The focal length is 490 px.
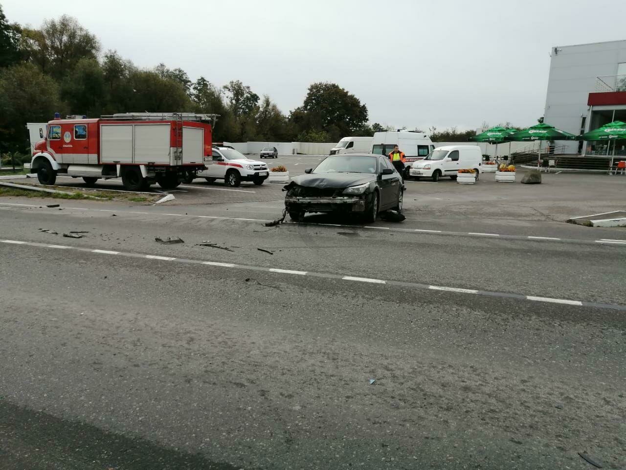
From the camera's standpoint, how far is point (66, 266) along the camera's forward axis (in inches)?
266

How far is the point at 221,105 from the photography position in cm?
7156

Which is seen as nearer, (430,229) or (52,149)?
(430,229)

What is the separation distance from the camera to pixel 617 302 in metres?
5.57

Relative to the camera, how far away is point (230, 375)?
3.59 m

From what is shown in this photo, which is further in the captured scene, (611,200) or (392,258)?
(611,200)

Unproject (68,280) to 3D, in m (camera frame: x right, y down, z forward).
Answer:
(-3.02, 0.56, 6.06)

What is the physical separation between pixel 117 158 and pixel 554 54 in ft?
145

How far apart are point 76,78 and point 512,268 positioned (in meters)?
55.4

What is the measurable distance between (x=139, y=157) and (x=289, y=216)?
9402 mm

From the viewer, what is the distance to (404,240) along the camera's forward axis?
30.4 ft

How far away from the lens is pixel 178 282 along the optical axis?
604cm

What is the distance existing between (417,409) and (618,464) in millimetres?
1118

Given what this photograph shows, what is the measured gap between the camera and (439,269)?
22.8ft

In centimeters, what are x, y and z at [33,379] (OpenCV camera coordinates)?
(-198, 102, 348)

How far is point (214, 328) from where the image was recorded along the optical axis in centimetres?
453

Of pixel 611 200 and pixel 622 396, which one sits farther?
pixel 611 200

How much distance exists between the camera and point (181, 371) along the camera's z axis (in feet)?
12.0

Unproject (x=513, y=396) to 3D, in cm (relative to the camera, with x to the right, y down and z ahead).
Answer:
(137, 110, 335)

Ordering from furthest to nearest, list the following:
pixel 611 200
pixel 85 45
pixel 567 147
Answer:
pixel 85 45
pixel 567 147
pixel 611 200

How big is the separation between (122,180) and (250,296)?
52.9ft

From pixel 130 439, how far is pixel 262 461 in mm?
794

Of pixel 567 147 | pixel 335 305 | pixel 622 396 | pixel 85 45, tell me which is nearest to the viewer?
pixel 622 396
